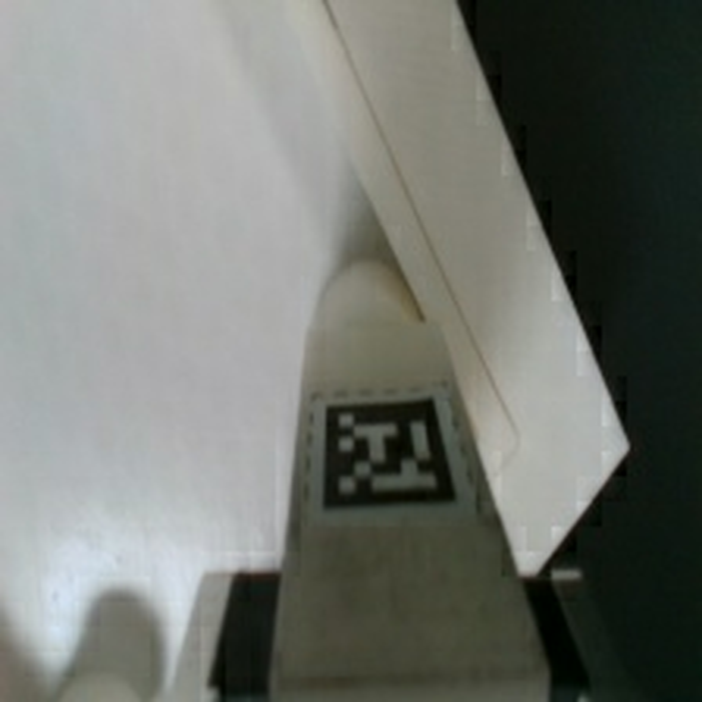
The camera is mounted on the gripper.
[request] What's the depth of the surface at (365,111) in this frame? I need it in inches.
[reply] 4.1 inches
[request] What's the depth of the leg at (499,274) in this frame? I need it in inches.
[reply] 4.4 inches
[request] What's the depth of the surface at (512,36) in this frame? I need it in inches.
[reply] 5.1 inches
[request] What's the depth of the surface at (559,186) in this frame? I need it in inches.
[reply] 5.4 inches
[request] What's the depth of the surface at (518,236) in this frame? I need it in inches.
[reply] 4.3 inches
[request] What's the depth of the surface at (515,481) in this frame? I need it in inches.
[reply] 4.8 inches
